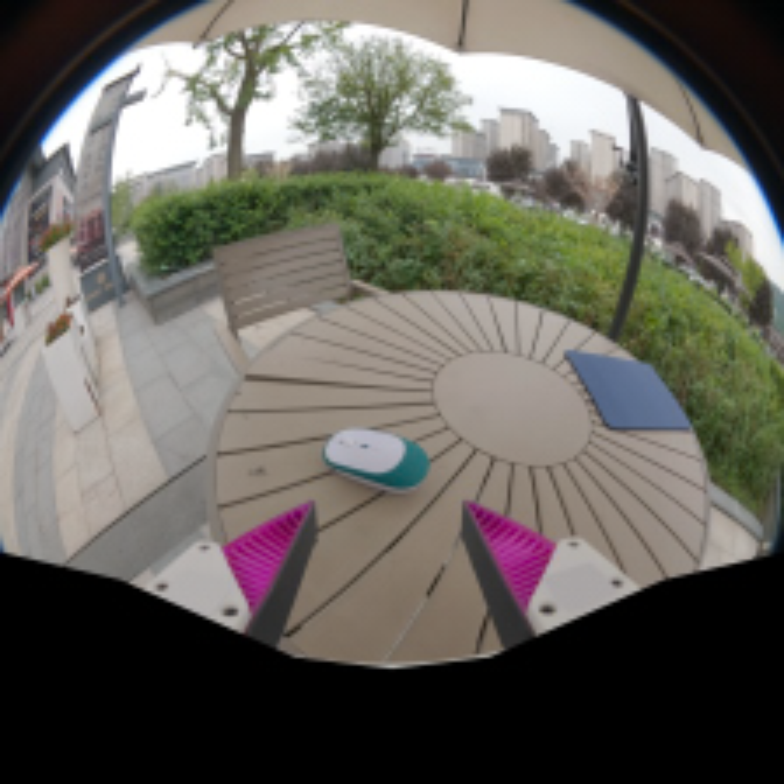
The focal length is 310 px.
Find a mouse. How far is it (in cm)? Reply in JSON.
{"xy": [376, 460], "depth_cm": 27.8}
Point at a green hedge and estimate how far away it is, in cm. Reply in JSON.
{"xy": [397, 232], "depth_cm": 218.2}
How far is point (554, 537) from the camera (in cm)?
23.6
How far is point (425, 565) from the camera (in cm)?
22.2
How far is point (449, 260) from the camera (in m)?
1.902
